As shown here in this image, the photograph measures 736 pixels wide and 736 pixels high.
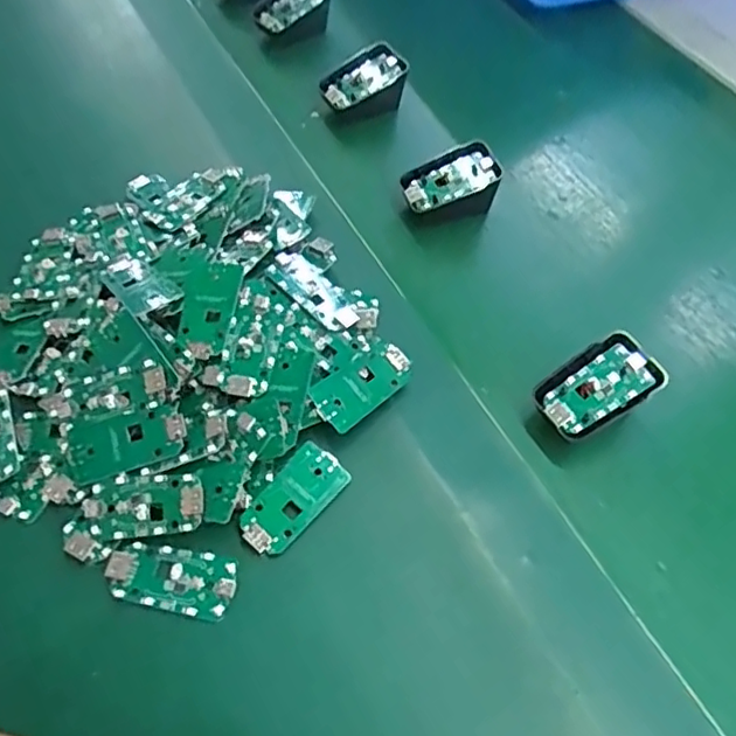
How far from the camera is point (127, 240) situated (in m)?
0.446

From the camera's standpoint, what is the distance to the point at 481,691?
317mm

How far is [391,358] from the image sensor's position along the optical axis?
40.6cm

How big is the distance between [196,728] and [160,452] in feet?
0.434

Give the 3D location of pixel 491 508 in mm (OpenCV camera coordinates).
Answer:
(67, 76, 370)

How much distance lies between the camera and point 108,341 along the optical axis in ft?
1.279

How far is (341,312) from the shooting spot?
16.57 inches

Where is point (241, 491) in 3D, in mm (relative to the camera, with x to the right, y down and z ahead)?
(-66, 64, 354)

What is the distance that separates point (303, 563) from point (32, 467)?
15.6 cm

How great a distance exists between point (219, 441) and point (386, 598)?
11.8 cm

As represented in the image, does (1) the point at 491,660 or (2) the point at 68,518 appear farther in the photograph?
(2) the point at 68,518

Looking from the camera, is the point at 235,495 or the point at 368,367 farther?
the point at 368,367

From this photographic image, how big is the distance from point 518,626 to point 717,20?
683 millimetres

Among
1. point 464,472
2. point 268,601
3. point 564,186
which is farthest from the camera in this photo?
point 564,186

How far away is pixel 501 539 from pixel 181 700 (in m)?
0.174

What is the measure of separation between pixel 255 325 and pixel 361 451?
0.095 m

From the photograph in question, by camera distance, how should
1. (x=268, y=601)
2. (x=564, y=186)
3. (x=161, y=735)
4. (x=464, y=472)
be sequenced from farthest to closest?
(x=564, y=186)
(x=464, y=472)
(x=268, y=601)
(x=161, y=735)

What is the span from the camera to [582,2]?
70.5 cm

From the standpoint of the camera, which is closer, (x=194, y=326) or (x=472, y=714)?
(x=472, y=714)

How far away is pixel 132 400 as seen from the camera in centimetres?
37.1

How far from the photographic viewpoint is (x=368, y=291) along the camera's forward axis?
1.470 feet

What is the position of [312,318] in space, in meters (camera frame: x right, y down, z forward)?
(-0.033, -0.030, 0.413)

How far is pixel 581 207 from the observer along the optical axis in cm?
52.9
